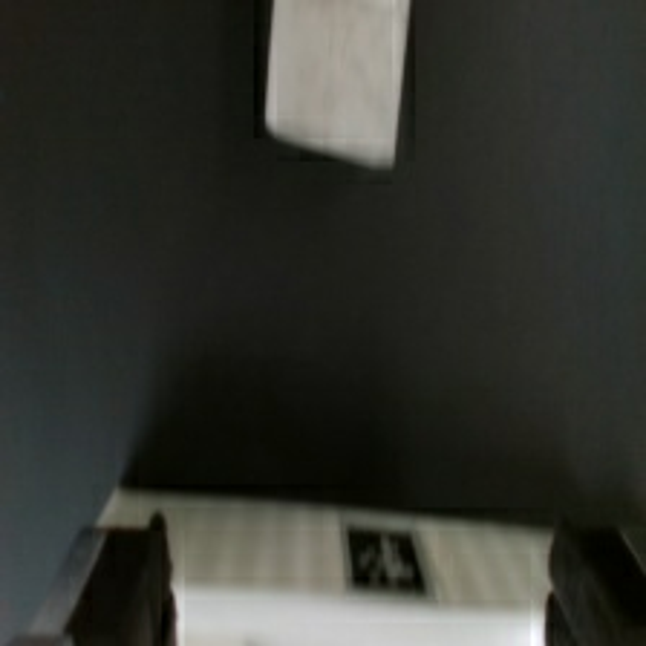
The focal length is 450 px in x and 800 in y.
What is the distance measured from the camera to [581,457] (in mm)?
146

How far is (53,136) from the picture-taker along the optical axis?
128 millimetres

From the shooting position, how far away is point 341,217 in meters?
0.134

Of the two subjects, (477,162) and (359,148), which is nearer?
(359,148)

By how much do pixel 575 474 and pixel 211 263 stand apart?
0.393 ft

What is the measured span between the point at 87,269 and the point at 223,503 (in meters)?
0.055

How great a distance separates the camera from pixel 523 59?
132 millimetres

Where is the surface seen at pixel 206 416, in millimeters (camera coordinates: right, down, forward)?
(-37, 17, 138)

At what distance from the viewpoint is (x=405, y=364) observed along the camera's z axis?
140 millimetres

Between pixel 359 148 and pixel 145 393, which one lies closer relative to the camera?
pixel 359 148

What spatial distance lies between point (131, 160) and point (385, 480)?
92mm

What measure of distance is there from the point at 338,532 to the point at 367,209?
5.5 centimetres

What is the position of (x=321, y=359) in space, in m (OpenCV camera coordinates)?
(-0.002, 0.007, 0.138)

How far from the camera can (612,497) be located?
14.8 centimetres

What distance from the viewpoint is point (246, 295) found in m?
0.135

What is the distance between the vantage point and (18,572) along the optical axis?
0.458ft

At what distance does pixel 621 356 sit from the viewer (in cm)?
14.3

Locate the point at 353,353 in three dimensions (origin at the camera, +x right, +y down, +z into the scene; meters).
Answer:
(0.008, 0.006, 0.139)

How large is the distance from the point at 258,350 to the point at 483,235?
0.231 feet

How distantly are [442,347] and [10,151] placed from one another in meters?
0.129
